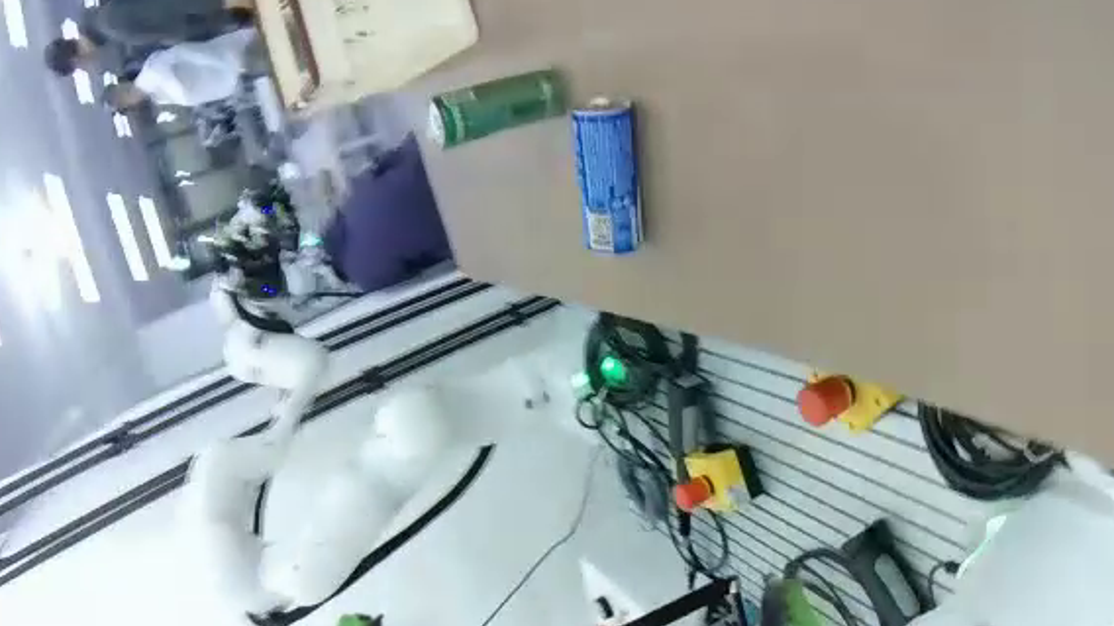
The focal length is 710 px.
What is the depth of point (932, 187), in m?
0.348
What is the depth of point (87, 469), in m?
1.412
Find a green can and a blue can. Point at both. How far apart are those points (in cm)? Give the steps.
Green can: at (479, 110), depth ≈ 61.3 cm
Blue can: at (607, 161), depth ≈ 56.7 cm
Gap across the image ≈ 13.7 cm
Depth gap = 61.3 - 56.7 = 4.6 cm
Total distance = √(gap across the image² + depth gap²) = √(13.7² + 4.6²) = 14.5 cm
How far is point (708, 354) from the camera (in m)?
0.890
